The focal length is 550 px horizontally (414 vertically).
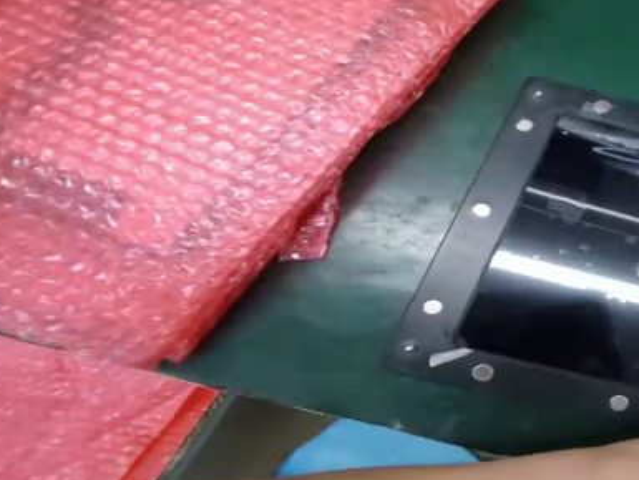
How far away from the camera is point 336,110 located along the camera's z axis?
25.6cm

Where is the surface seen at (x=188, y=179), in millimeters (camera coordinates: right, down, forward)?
(-47, -32, 266)

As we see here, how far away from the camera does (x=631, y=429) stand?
21.1 cm

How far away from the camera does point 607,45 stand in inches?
10.42

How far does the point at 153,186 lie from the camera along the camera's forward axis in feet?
0.89

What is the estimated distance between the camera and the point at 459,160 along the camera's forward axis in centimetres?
27.5

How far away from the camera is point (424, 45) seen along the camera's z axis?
0.25 m

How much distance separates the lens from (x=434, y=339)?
0.24 meters

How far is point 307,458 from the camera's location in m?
0.43

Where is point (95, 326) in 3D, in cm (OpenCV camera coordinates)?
(-7.5, 4.2, 27.4)

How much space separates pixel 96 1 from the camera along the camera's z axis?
29.7cm

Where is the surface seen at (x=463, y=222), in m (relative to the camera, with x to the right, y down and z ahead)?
(0.059, -0.009, 0.252)
